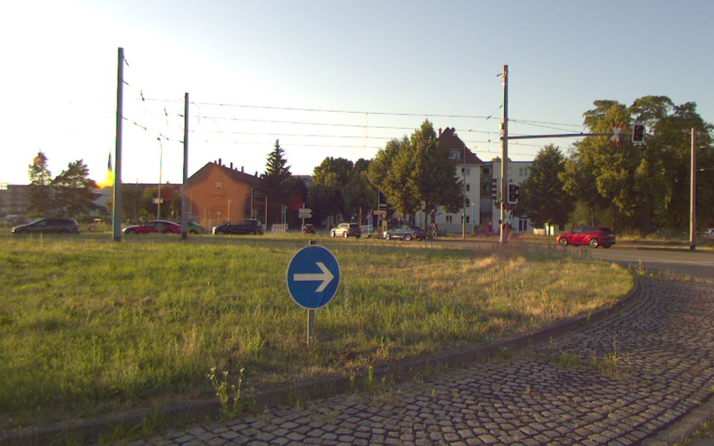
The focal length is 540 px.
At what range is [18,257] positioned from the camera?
12.0m

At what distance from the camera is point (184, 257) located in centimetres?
1256

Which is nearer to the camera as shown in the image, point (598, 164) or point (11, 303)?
point (11, 303)

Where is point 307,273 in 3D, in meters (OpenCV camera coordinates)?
(-0.46, 0.46, 5.25)

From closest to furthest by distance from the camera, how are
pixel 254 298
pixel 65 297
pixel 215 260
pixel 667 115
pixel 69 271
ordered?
1. pixel 65 297
2. pixel 254 298
3. pixel 69 271
4. pixel 215 260
5. pixel 667 115

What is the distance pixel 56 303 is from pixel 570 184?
4642cm

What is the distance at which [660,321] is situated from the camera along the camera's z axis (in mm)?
7307

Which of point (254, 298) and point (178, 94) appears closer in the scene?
point (254, 298)

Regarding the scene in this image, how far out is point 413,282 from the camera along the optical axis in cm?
977

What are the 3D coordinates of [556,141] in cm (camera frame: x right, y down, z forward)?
(2230, -879, 5985)

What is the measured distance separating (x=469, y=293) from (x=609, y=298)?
2176 mm

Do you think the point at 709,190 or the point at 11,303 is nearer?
the point at 11,303

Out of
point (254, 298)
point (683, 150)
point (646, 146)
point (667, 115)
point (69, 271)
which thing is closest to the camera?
point (254, 298)

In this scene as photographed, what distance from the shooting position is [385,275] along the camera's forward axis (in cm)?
1063

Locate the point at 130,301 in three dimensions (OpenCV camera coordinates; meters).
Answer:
(-2.79, 0.93, 6.83)

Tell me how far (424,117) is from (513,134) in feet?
110

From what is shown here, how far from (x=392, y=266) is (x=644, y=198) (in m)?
49.3

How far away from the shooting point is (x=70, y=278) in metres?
9.06

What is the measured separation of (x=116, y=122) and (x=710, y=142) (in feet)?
199

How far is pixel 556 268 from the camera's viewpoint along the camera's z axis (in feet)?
44.1

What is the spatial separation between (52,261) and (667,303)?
11785mm

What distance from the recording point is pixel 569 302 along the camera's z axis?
26.2ft

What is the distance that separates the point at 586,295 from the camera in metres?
8.76
